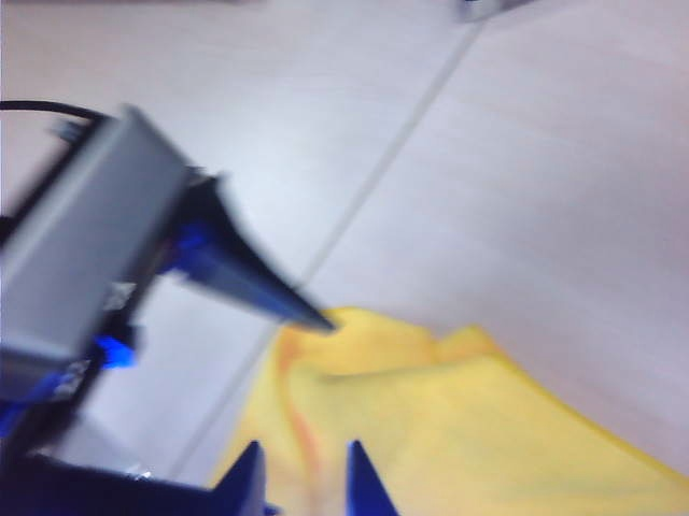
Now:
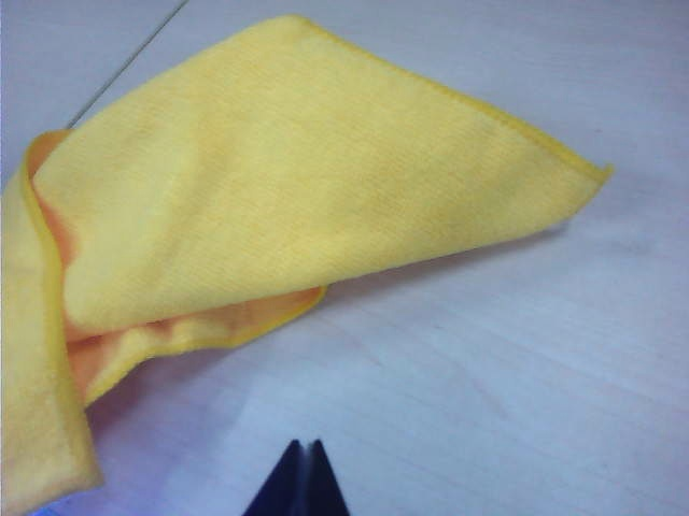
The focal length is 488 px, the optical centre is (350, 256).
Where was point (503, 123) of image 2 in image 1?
[656, 471]
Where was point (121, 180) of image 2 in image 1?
[363, 438]
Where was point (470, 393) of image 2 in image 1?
out of view
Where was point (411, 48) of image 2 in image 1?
[582, 278]
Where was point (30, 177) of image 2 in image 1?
[286, 386]
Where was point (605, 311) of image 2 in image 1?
out of view
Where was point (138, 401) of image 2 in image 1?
out of view
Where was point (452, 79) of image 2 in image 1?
[616, 323]
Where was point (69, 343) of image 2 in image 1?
out of view
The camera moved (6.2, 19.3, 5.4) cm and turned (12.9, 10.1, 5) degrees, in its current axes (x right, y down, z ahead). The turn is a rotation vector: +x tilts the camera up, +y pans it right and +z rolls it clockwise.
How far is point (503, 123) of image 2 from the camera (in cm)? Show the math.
Match in image 1: (656, 471)
Lens distortion: small
Without the rotation = (656, 471) rotated by (-12.9, -10.1, -5) degrees = (598, 563)
Parallax in y = 563 - 123 = 440 px
Pixels from centre = 563 - 256 = 307 px
Depth = (focal length * move down - pixels from centre * move ahead) / parallax = (488 * 19.3 - 307 * 5.4) / 440 = (9418.4 - 1657.8) / 440 = 7760.6 / 440 = 17.6 cm
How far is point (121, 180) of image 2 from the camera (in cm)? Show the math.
Match in image 1: (363, 438)
Lens distortion: small
Without the rotation = (363, 438) rotated by (-12.9, -10.1, -5) degrees = (296, 581)
Parallax in y = 581 - 180 = 401 px
Pixels from centre = 581 - 256 = 325 px
Depth = (focal length * move down - pixels from centre * move ahead) / parallax = (488 * 19.3 - 325 * 5.4) / 401 = (9418.4 - 1755) / 401 = 7663.4 / 401 = 19.1 cm
